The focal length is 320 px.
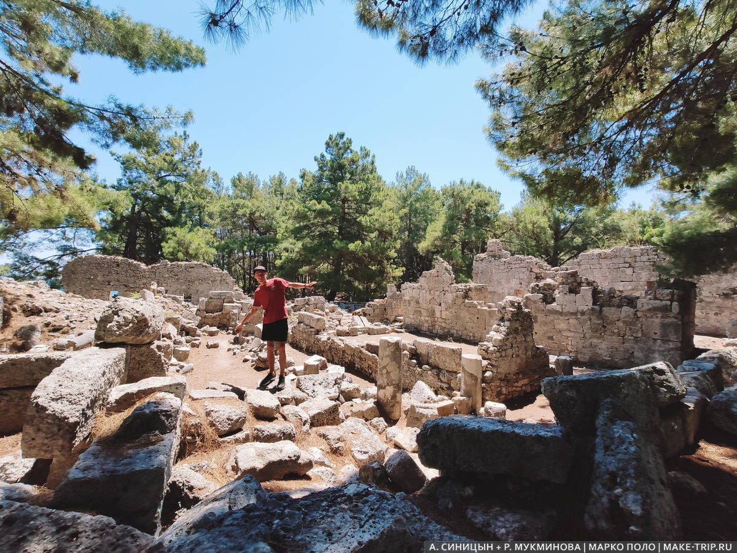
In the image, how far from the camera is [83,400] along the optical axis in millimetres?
2438

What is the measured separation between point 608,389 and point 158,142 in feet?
25.1

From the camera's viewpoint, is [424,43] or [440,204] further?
[440,204]

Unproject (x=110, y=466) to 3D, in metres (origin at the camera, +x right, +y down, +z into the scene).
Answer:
(-1.55, 1.15, 1.95)

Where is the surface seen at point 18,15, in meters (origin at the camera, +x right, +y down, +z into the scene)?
(-5.20, -3.89, 4.82)

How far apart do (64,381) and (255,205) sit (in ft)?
71.7

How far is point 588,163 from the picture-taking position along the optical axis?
450cm

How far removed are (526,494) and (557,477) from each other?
0.25 metres

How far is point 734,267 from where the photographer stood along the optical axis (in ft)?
32.3

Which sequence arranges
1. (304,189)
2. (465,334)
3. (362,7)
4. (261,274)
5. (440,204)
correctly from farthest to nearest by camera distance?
(440,204), (304,189), (465,334), (261,274), (362,7)

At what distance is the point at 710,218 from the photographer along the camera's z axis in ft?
17.9

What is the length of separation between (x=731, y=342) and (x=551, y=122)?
9399 millimetres

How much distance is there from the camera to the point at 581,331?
8578 mm

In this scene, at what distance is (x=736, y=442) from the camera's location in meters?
3.03

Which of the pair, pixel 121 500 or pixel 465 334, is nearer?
pixel 121 500

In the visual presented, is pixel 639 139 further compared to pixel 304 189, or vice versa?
pixel 304 189

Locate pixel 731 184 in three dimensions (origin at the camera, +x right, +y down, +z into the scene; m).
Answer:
(5.01, -1.27, 4.46)

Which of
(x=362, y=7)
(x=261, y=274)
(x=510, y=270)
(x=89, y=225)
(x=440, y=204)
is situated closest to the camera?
(x=362, y=7)

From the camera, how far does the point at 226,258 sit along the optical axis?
88.8ft

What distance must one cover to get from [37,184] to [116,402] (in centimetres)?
565

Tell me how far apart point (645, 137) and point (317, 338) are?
810cm

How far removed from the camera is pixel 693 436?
9.59 ft

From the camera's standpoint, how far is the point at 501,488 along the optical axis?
88.7 inches
